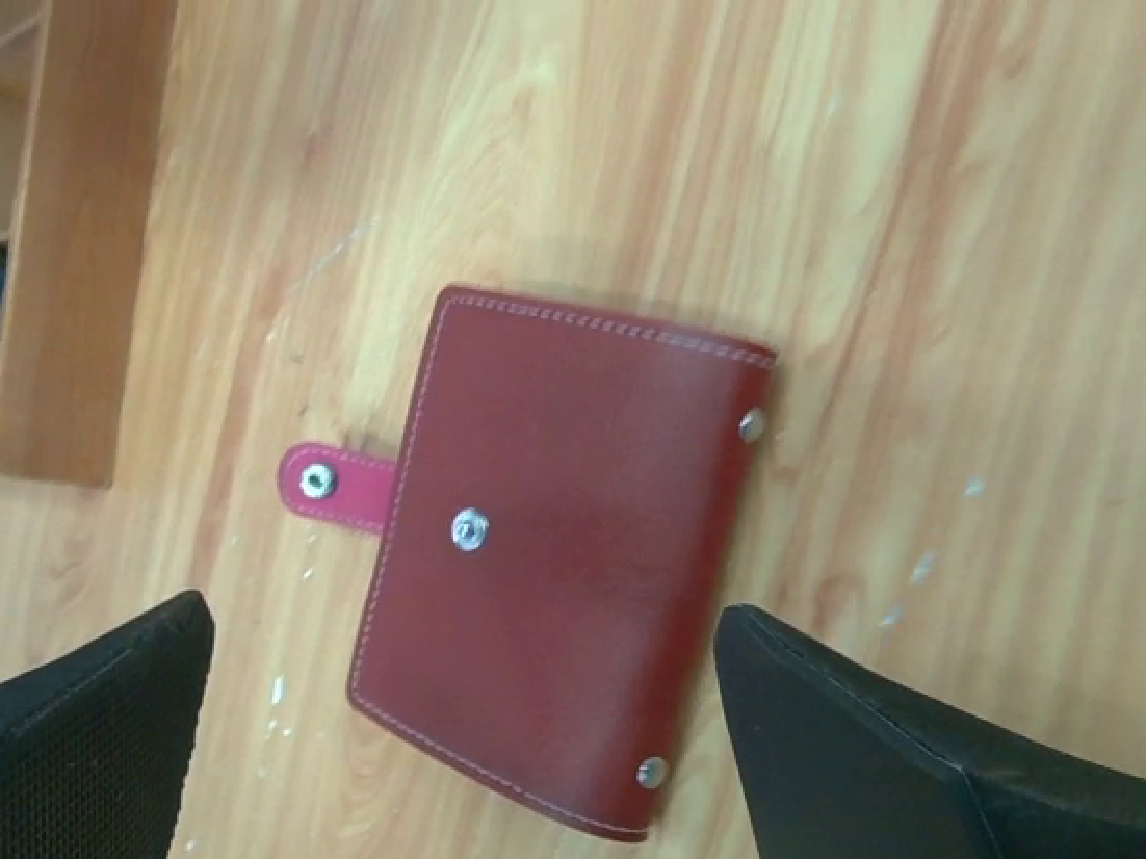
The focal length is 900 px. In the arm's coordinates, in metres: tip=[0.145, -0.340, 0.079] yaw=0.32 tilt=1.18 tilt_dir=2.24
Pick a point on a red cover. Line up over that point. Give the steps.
Red cover: at (529, 645)
Where the gripper would land: (604, 632)
Offset right in the picture ≈ -0.018 m
Offset up in the picture ≈ -0.003 m
Picture right, in the arm's axes = (cos(yaw), sin(yaw)) = (cos(0.32), sin(0.32)) = (0.949, 0.315)
Picture up, in the arm's axes = (-sin(yaw), cos(yaw)) = (-0.315, 0.949)
Move = offset right × picture right + offset up × picture up = -0.018 × (0.949, 0.315) + (-0.003) × (-0.315, 0.949) = (-0.016, -0.009) m
New position = tip + move = (0.145, -0.340) + (-0.016, -0.009) = (0.129, -0.349) m
Distance to move = √((-0.016)² + (-0.009)²) = 0.018 m
Lined up already (within 0.02 m)? 0.018 < 0.02, so yes
